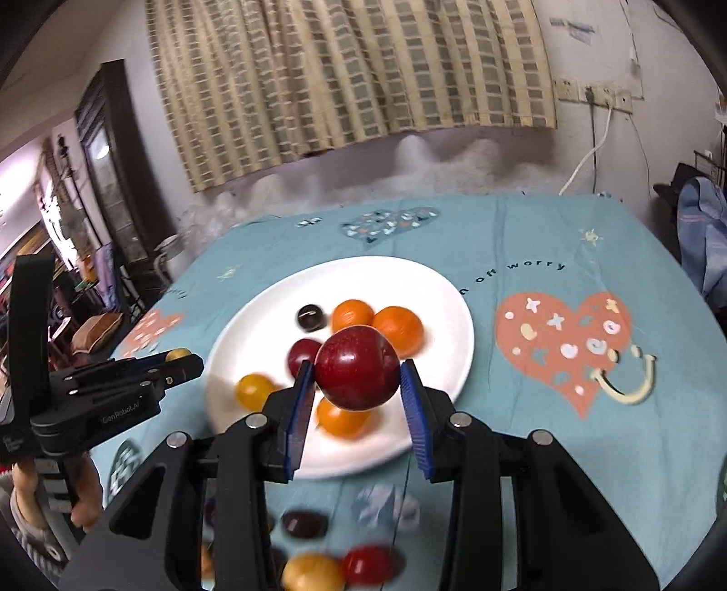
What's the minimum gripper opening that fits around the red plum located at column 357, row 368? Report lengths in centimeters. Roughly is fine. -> ~4 centimeters
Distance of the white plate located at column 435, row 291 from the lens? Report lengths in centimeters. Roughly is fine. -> ~27 centimeters
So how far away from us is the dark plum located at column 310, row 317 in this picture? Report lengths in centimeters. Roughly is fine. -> ~29 centimeters
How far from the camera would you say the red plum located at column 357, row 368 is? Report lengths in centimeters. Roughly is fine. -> ~11 centimeters
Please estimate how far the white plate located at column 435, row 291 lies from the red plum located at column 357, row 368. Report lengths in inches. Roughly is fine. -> ~7 inches
